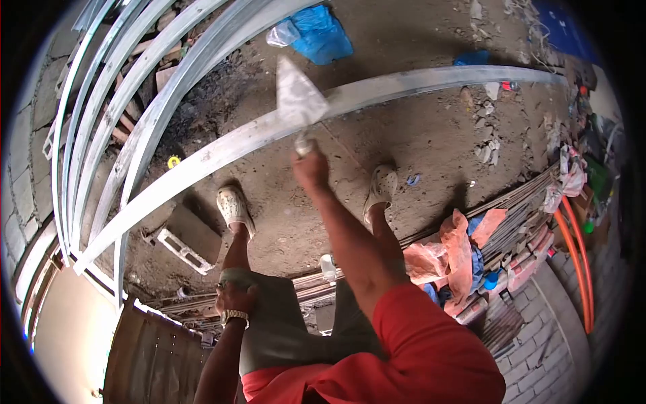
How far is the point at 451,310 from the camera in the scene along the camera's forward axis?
5.454ft

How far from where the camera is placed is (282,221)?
3.009 feet

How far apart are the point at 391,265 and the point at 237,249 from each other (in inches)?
22.60

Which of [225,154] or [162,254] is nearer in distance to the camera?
[225,154]

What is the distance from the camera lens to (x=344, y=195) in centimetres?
87.3

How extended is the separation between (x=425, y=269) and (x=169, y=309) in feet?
6.567

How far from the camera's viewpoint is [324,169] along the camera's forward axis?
457mm

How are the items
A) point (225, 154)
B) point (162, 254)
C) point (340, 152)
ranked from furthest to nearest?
point (162, 254), point (340, 152), point (225, 154)

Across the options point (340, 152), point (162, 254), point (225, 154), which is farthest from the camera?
point (162, 254)

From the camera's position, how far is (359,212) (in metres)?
0.926

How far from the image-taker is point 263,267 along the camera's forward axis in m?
1.056

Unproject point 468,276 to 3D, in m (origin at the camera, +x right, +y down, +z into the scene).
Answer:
(1.136, 0.487, 1.226)

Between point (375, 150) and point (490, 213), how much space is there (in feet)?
3.124

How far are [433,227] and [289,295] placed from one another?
0.889 meters

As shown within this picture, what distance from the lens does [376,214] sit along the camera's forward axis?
812 mm

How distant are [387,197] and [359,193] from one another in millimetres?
124

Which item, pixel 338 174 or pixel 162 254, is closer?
pixel 338 174

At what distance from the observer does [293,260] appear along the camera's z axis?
3.457ft

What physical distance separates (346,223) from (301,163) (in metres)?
0.176

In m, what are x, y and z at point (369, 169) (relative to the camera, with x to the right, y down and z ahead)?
(0.202, -0.172, 0.814)

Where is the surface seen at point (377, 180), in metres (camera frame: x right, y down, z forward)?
(0.226, -0.123, 0.790)

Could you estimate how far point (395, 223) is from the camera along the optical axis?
99.3 cm
